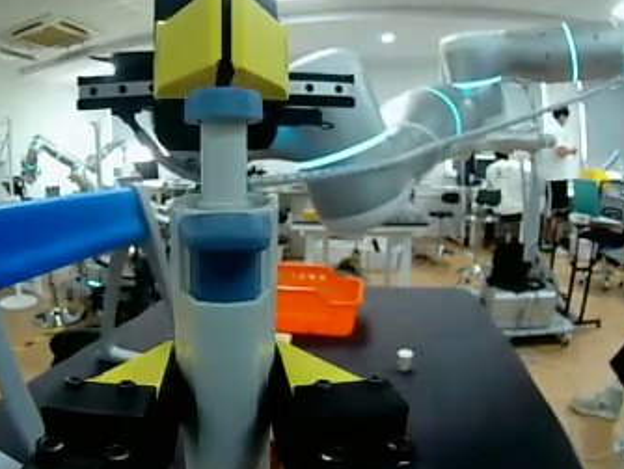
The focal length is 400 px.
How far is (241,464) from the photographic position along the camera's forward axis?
0.100 m

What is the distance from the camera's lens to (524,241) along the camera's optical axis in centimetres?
247.6

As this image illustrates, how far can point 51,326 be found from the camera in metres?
2.183

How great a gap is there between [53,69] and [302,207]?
3862 mm

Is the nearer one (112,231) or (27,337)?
(112,231)

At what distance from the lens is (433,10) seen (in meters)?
3.466

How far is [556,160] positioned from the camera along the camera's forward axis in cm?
397.1

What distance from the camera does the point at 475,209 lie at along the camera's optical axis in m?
4.059

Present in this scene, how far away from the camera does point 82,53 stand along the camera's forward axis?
383.1 centimetres

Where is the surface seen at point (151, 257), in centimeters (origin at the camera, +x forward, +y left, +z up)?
(48.1, 20.5, -3.3)

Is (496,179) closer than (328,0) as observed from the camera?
No

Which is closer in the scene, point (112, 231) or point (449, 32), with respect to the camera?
point (112, 231)

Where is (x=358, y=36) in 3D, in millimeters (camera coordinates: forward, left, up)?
(4248, -643, 2293)

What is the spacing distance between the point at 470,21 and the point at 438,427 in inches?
167.90

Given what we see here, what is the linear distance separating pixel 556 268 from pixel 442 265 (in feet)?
4.178

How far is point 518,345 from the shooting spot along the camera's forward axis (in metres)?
2.145

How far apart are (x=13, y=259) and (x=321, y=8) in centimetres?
406.6

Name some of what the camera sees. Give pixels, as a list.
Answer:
- pipette [222, 293]
